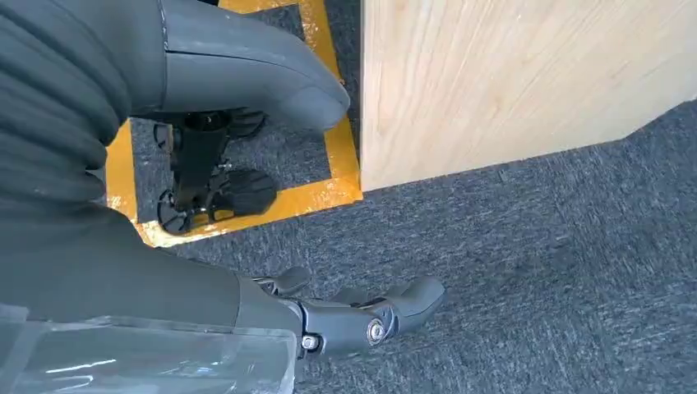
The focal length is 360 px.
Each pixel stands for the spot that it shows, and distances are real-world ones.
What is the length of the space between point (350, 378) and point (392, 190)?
1.232ft

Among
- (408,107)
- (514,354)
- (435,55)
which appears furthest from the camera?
(514,354)

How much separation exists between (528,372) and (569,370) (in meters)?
0.07

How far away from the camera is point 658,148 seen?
2.442 ft

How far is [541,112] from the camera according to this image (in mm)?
543

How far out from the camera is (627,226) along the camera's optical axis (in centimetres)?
70.5

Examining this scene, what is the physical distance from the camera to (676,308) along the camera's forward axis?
0.66 m

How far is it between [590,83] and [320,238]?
517 millimetres

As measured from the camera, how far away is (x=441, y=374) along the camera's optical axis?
654mm

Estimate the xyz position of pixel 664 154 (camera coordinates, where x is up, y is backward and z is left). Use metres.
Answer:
(0.094, -0.740, -0.664)

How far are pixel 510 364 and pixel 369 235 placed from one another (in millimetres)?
353

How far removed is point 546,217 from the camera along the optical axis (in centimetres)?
71.8

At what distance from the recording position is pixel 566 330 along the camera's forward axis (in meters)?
0.66

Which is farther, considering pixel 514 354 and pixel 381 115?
pixel 514 354

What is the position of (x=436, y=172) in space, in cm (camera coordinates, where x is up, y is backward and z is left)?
(5.4, -71.8, -17.7)

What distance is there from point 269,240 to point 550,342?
0.57 meters

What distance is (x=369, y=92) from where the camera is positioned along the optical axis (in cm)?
40.0

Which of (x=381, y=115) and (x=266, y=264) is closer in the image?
(x=381, y=115)

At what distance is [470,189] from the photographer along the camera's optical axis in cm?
73.9

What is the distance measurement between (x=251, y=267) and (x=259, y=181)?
0.581ft

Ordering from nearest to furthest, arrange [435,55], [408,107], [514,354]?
[435,55] → [408,107] → [514,354]

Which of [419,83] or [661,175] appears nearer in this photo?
[419,83]

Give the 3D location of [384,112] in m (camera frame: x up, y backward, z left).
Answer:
(0.110, -0.449, -0.045)
